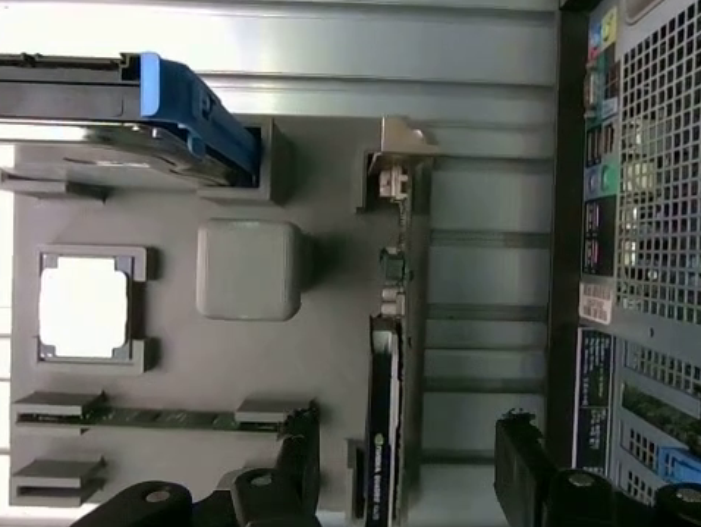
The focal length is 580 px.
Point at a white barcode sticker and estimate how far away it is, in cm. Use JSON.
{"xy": [597, 298], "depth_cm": 27.3}
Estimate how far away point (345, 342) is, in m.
0.307
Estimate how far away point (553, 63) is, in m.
0.307
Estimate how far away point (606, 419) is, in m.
0.296
